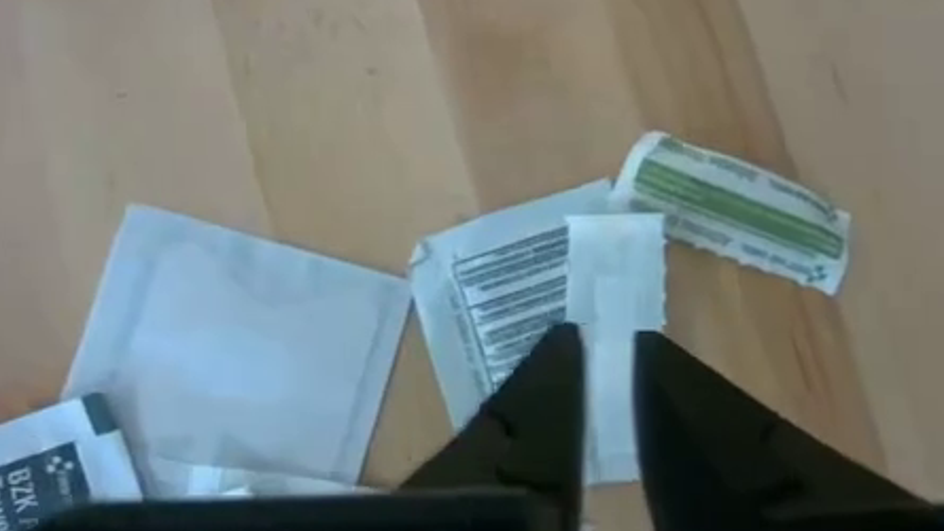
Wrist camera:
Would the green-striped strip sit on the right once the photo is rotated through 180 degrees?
No.
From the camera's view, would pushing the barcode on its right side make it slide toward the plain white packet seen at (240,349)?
Yes.
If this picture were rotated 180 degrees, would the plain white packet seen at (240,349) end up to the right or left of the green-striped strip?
Right.
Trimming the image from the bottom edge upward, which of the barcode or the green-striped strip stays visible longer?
The green-striped strip.
